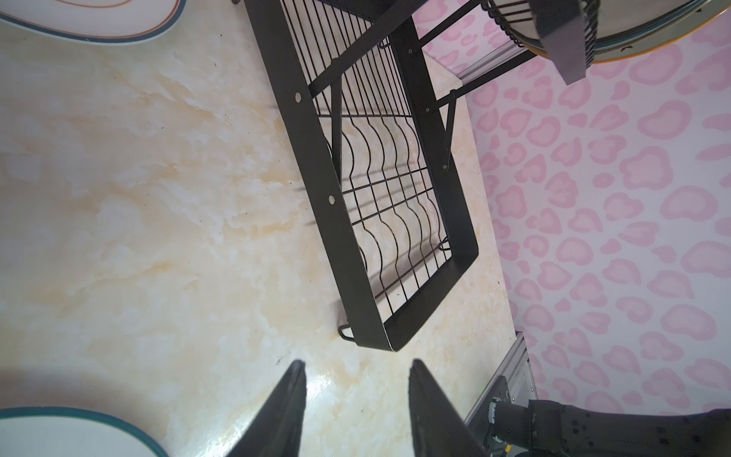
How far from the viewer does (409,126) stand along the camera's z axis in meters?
0.455

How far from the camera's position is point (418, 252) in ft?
1.409

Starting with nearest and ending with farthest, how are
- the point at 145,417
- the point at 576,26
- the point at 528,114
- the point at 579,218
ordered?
the point at 576,26
the point at 145,417
the point at 579,218
the point at 528,114

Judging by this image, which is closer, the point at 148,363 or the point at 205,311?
the point at 148,363

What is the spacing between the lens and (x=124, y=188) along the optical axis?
189mm

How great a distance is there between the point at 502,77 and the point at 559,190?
1.095 feet

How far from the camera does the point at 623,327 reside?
0.608 m

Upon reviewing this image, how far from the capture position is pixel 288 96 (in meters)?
0.251

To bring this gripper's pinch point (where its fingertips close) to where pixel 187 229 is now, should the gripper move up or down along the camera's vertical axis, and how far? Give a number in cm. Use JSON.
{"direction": "up", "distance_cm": 5.0}

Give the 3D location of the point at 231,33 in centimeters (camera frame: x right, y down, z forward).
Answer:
(-13.1, -19.2, 27.0)

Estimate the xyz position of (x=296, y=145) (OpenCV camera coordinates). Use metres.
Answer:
(-0.061, -0.080, 0.262)

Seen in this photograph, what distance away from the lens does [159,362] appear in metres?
0.187

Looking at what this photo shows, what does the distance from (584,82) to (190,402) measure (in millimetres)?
914

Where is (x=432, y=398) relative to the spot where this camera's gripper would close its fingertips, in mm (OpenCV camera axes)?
(22, -6, -22)

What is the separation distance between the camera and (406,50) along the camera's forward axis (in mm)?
437

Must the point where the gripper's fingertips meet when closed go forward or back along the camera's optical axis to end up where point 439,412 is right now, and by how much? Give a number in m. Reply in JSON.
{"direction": "back", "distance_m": 0.027}

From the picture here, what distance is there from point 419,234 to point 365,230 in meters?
0.145

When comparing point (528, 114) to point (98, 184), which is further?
point (528, 114)

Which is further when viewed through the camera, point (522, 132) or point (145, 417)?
point (522, 132)

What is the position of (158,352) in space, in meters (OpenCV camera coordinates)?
(-0.144, 0.085, 0.187)

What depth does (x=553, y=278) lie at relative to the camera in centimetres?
69.0

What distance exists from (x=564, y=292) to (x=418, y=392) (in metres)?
0.811

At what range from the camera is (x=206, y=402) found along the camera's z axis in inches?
7.96

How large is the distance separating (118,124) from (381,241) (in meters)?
0.297

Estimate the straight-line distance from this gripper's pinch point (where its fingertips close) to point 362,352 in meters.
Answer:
0.244

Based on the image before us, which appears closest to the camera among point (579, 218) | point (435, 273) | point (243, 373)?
point (243, 373)

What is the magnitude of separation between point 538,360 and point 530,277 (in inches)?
8.94
